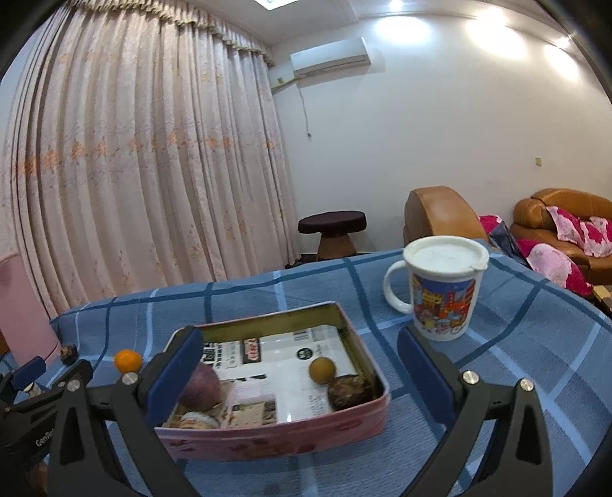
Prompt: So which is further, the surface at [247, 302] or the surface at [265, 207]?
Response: surface at [265, 207]

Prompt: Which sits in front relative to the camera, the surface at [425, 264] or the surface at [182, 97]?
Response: surface at [425, 264]

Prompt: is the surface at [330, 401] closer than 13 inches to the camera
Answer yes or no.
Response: yes

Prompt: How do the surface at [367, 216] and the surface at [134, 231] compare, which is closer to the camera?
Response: surface at [134, 231]

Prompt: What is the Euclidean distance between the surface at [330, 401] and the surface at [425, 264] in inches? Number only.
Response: 6

